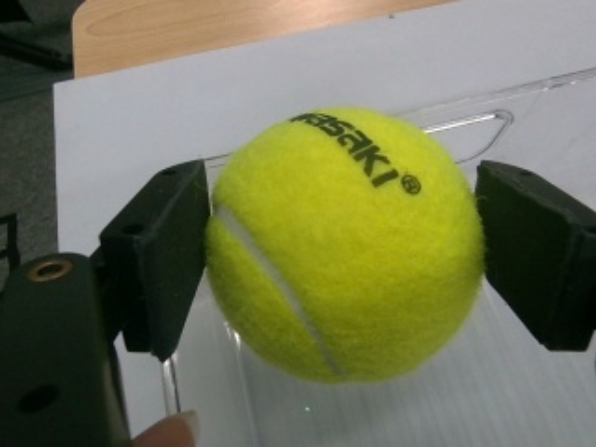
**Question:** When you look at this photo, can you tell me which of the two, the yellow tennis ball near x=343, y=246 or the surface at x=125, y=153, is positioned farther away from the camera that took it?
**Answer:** surface at x=125, y=153

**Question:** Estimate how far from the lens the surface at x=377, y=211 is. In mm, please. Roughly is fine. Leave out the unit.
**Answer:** 67

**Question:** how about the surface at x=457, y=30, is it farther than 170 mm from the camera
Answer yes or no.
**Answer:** yes

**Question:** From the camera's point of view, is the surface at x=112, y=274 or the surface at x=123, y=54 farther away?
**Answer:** surface at x=123, y=54

